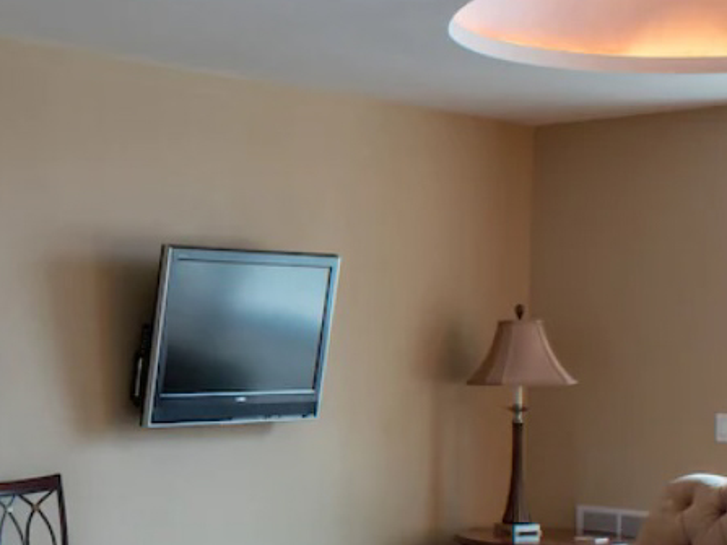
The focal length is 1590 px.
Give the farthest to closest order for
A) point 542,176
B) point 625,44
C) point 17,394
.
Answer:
point 542,176
point 625,44
point 17,394

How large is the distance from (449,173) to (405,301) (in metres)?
0.61

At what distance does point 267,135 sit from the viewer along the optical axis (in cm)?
597

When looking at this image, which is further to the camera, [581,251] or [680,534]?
[581,251]

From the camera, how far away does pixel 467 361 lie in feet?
22.7

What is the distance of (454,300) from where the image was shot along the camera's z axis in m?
6.83

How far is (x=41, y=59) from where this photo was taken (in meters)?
5.17

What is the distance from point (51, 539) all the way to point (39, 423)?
0.38 metres

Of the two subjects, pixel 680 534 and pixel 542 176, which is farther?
pixel 542 176

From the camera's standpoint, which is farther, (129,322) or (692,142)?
(692,142)

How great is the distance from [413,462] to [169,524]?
55.3 inches

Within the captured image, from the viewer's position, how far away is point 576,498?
6950mm

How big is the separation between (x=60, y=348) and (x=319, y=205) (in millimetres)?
1381

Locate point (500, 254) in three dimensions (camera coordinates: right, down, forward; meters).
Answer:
(0.59, -0.07, 7.08)

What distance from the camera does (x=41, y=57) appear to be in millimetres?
5174

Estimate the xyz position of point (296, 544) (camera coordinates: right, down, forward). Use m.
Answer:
(-0.25, 1.04, 6.07)

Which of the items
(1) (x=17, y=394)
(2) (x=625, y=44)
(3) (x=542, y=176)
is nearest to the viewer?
(1) (x=17, y=394)

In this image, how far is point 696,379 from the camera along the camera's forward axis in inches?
260

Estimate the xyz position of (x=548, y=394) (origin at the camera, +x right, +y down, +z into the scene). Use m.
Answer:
(0.80, 0.54, 7.08)

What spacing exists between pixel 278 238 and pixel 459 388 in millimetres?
1297

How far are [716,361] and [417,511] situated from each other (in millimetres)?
1335

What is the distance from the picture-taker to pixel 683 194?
6.70 m

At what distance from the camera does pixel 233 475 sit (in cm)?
580
